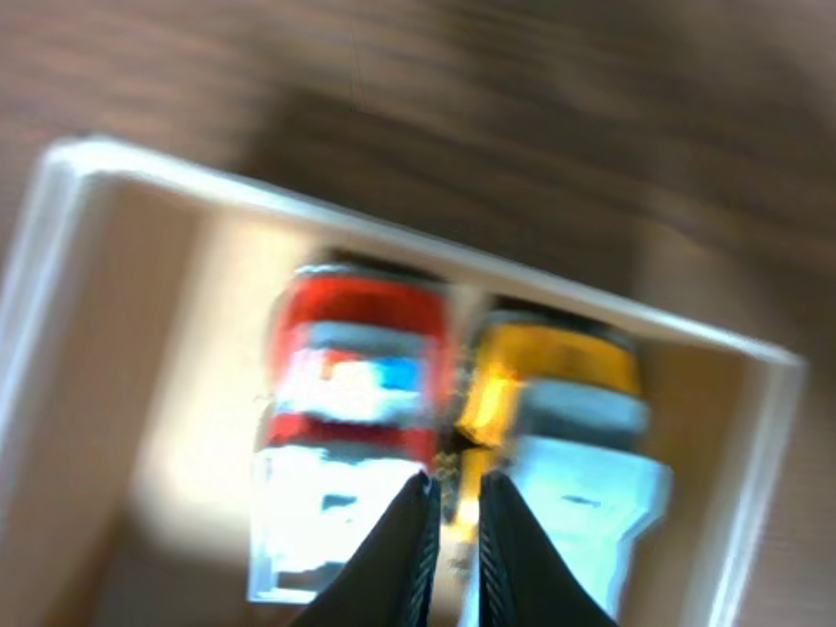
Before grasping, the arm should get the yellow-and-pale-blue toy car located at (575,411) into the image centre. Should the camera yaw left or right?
right

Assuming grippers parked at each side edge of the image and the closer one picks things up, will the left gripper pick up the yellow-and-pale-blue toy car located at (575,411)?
no

